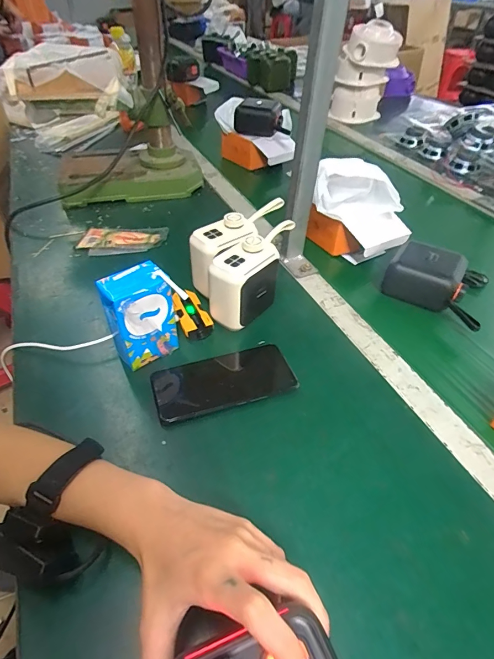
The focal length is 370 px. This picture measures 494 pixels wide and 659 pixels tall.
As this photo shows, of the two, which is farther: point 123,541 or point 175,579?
point 123,541

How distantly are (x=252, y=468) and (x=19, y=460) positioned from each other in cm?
20.3

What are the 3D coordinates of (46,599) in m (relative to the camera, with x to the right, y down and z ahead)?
(-0.149, 0.200, 0.259)

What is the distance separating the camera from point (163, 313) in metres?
0.414

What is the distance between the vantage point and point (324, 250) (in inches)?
24.81

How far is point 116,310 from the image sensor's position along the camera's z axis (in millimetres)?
369

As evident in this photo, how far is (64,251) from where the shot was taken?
2.106 ft

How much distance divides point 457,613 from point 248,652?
18.6cm

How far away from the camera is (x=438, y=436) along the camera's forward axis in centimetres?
38.5

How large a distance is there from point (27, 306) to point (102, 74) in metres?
0.480

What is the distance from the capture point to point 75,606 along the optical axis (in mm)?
263

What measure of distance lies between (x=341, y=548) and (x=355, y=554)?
1.1 centimetres

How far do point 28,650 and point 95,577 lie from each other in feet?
0.189

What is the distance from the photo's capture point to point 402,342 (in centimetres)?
55.5

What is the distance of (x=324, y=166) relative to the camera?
0.536 m

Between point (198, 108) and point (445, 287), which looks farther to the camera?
point (198, 108)

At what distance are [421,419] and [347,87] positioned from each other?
1.049m

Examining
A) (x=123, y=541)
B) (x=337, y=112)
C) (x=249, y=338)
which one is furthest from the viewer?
(x=337, y=112)

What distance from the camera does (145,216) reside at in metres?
0.743

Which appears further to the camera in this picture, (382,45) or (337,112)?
(337,112)

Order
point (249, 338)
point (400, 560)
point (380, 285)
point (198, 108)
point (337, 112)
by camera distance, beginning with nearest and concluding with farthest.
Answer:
1. point (400, 560)
2. point (249, 338)
3. point (380, 285)
4. point (337, 112)
5. point (198, 108)

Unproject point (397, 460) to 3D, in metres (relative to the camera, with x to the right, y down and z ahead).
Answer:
(0.145, 0.127, 0.362)

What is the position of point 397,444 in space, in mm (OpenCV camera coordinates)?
(149, 115, 373)
